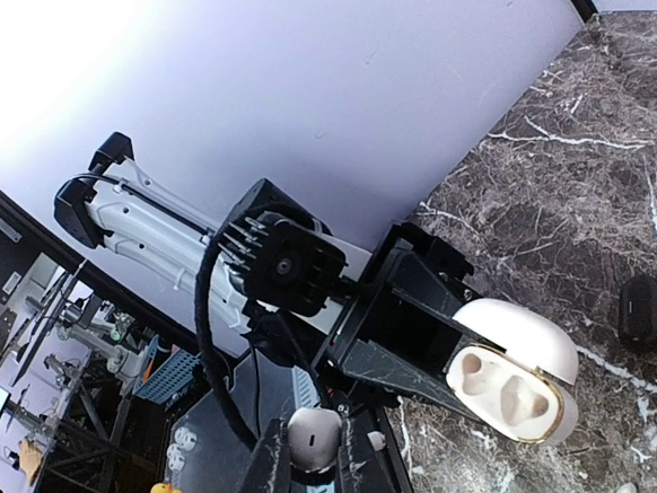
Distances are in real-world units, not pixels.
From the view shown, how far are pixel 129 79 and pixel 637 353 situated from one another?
69.8cm

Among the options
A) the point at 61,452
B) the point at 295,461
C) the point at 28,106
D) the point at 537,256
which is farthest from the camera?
the point at 61,452

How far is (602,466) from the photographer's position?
20.2cm

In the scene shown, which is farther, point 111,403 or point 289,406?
point 111,403

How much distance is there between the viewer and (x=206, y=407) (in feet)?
2.329

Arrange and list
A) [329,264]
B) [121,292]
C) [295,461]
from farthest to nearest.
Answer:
[121,292] → [329,264] → [295,461]

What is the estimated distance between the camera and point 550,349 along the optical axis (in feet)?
0.330

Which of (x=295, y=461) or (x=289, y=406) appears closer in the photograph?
(x=295, y=461)

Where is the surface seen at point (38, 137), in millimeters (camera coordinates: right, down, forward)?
(-482, -182, 501)

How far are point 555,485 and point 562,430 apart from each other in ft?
0.634

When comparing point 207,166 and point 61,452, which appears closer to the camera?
point 207,166

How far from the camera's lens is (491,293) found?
39.2 centimetres

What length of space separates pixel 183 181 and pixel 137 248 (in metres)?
0.247

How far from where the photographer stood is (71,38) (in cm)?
45.0

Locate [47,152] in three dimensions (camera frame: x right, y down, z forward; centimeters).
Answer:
(-46.8, -15.6, 51.6)

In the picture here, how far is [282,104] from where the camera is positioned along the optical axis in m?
0.562

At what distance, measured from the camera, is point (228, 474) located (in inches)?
20.32

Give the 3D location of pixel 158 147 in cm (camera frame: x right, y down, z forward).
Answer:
(-26.6, -15.6, 55.3)

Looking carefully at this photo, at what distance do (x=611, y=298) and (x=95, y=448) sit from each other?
3.546 metres

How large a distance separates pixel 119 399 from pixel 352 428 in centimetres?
399.2

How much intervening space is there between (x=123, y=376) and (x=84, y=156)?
34.53 inches

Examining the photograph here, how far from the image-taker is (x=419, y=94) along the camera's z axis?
0.588 metres

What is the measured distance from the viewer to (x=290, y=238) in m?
0.155
